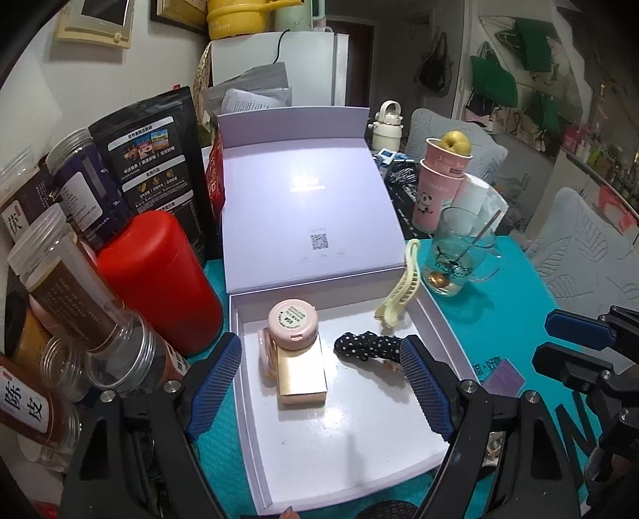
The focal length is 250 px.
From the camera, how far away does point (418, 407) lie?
218 millimetres

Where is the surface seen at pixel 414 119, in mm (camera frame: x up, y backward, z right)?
(539, -713, 346)

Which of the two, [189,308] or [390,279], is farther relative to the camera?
[390,279]

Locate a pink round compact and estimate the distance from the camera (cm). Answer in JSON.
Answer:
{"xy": [292, 323], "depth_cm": 22.5}

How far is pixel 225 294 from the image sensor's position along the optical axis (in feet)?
1.049

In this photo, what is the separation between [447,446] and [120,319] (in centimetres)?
33.1

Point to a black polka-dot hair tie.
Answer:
(365, 345)

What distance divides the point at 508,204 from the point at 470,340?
6.379ft

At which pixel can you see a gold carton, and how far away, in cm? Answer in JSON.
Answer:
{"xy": [301, 373], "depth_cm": 21.2}

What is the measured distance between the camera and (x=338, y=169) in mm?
322

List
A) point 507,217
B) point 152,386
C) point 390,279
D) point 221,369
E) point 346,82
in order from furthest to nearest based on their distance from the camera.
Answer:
point 507,217 > point 346,82 > point 390,279 > point 152,386 > point 221,369

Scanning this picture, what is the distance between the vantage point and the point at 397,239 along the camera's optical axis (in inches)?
11.80

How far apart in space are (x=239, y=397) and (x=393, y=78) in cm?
335.1

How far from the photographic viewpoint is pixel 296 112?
11.68 inches

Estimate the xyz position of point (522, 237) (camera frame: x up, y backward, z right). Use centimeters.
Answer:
(22.8, -126.8, 143.3)

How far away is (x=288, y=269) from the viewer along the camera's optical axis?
0.268 m

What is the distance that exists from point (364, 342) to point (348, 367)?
3.8 centimetres

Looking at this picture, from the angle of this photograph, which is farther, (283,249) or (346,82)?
(346,82)

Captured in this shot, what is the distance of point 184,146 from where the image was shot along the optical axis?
0.781 ft

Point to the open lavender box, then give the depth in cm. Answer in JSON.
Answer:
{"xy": [256, 403], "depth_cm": 22.1}

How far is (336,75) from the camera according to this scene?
2.329ft
